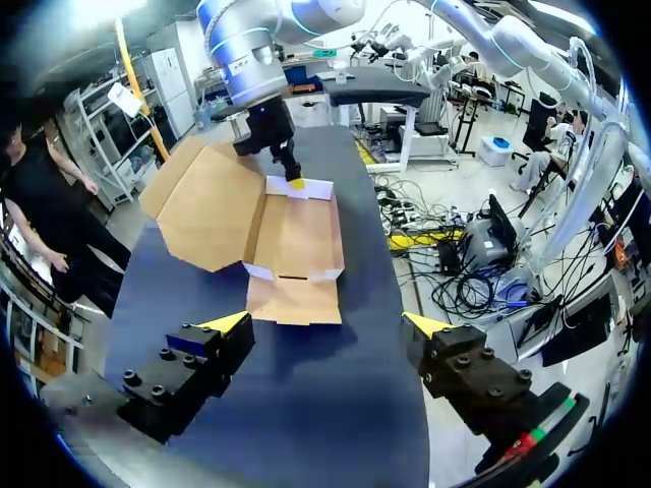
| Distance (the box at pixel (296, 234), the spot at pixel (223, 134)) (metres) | 3.2 |
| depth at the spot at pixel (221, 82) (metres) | 3.1 |
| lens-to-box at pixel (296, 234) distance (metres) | 0.4 |
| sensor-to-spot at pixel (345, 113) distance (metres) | 1.3 |
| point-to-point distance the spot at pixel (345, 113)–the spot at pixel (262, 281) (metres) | 1.3 |
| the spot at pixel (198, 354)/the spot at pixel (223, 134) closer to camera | spot at pixel (198, 354) |
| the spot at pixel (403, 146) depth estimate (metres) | 1.6 |
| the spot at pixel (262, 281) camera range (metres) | 0.3 |
